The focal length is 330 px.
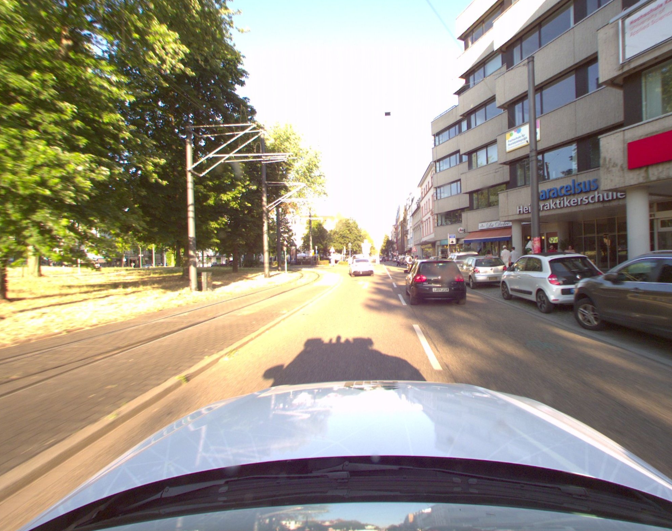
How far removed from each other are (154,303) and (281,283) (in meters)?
9.95

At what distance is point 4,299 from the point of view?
10.2m

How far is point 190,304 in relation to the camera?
1199 centimetres

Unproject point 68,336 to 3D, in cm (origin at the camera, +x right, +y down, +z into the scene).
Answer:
(-548, 144, 744)

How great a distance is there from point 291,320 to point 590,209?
17.2 metres

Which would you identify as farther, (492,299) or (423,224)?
(423,224)

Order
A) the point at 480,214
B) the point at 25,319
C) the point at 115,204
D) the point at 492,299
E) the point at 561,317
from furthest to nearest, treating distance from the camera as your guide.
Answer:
the point at 480,214 > the point at 115,204 > the point at 492,299 > the point at 25,319 > the point at 561,317

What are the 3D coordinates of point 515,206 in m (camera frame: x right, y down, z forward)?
(11.77, -3.78, 20.25)

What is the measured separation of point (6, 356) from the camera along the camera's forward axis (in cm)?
609

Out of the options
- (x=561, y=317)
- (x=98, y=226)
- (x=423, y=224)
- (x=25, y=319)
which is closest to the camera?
(x=561, y=317)

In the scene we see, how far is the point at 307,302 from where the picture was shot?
11.6 m

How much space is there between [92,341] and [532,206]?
59.7 ft

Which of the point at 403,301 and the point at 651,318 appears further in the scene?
the point at 403,301

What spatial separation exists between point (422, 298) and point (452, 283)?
98 cm

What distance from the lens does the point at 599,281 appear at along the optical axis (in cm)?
585

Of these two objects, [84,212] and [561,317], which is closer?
[561,317]

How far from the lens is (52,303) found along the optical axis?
1044cm

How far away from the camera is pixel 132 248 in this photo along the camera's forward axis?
12288 mm

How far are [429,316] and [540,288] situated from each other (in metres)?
3.17

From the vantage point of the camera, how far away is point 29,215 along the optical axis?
937 cm

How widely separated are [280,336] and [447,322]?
376 centimetres

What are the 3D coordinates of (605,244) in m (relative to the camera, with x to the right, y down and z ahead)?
(21.05, -1.59, 23.68)

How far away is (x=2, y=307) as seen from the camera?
31.9 feet
